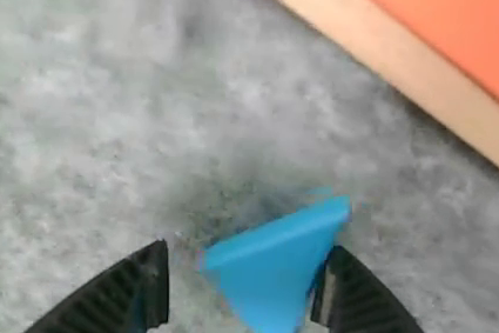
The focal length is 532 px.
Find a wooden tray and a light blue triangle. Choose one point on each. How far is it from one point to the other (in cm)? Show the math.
Wooden tray: at (378, 39), depth ≈ 9.9 cm
Light blue triangle: at (279, 264), depth ≈ 11.6 cm
Offset in the image plane ≈ 4.7 cm
Depth offset = 11.6 - 9.9 = 1.7 cm
Distance = √(offset in the image plane² + depth offset²) = √(4.7² + 1.7²) = 5.0 cm
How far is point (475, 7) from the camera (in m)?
0.096
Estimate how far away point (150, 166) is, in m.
0.119
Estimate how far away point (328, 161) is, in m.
0.116
